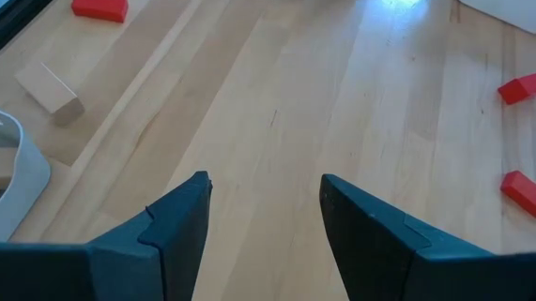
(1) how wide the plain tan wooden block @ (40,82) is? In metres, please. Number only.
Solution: 0.030
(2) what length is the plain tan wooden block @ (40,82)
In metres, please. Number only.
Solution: 0.070
